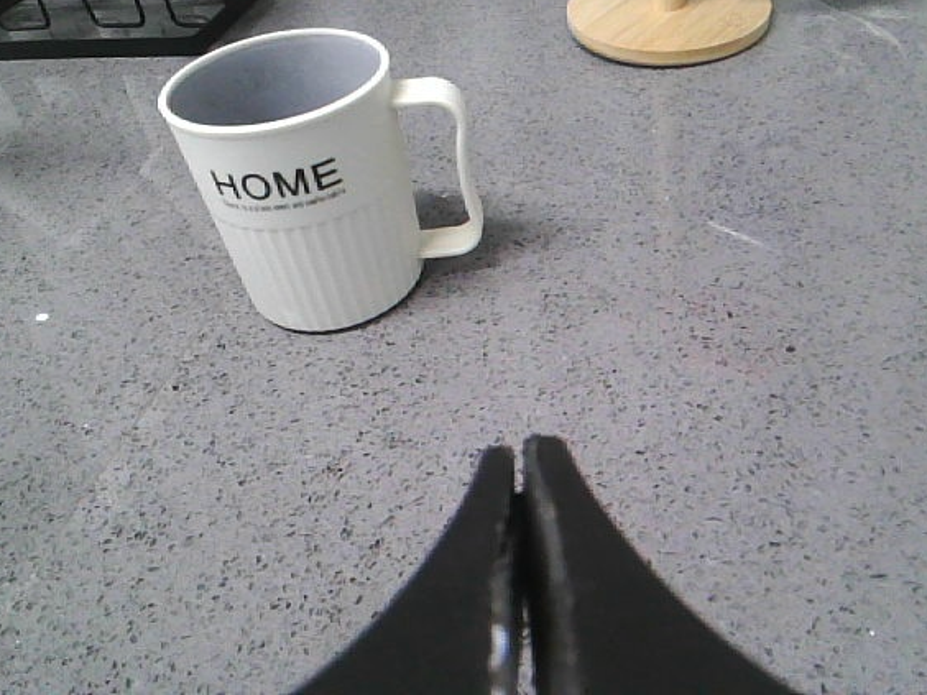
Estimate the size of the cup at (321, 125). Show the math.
Real size ≈ 11.6 cm
Opposite edges: (277, 34), (403, 296)
Size in the image = √((403 - 277)² + (296 - 34)²) = 291 px
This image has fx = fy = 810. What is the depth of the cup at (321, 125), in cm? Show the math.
Distance from the camera = focal length · real size / size in the image = 810 · 11.6 / 291 = 32.3 cm
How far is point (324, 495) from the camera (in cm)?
26.9
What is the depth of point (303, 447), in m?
0.285
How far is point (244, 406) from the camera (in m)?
0.303
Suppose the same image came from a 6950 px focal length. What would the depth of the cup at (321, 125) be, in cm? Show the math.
Distance from the camera = focal length · real size / size in the image = 6950 · 11.6 / 291 = 277.0 cm
